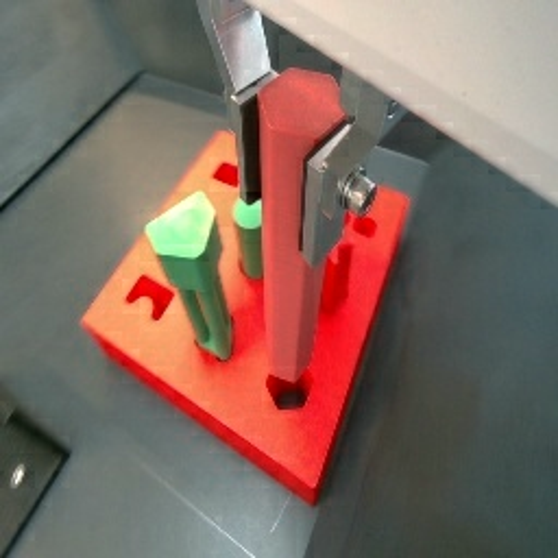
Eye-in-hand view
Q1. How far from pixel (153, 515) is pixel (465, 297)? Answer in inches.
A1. ~10.8 inches

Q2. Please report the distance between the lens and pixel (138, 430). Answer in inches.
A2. I'd say 12.0 inches.

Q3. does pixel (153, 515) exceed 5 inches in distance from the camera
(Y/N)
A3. Y

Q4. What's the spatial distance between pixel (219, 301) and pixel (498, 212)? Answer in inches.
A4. It comes to 9.0 inches.

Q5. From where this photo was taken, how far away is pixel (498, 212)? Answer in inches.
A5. Depth: 10.8 inches.

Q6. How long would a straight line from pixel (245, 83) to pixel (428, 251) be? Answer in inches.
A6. I get 10.0 inches.

